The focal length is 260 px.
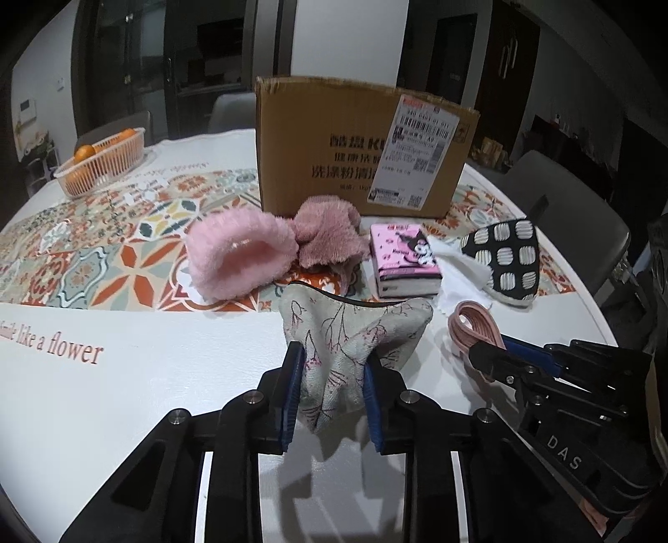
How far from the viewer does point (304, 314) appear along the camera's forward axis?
0.129 metres

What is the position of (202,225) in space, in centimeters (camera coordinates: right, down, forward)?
(-9.6, -4.4, 17.2)

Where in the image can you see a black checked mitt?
(505, 259)

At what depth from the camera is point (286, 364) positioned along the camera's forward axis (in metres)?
0.100

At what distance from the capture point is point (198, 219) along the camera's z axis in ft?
0.873

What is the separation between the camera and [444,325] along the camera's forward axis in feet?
0.638

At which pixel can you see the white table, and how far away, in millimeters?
(125,397), 123 millimeters

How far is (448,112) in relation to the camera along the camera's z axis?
19.9cm

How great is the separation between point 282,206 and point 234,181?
13.5cm

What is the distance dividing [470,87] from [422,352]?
2848mm

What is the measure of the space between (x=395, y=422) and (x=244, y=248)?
0.160m

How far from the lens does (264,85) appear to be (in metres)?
0.166

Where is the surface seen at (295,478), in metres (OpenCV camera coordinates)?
(-0.019, 0.107, 0.112)

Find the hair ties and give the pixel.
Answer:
(474,330)

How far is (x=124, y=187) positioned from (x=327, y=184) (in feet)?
1.287

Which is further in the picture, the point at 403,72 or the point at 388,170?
the point at 403,72

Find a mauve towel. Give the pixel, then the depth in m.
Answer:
(330, 238), 0.176 m

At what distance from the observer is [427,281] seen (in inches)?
7.60

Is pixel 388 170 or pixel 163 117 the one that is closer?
pixel 388 170

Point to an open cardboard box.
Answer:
(359, 146)

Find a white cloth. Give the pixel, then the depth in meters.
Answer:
(459, 276), 0.214 meters

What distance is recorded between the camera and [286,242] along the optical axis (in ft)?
0.629

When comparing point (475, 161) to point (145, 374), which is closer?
point (145, 374)
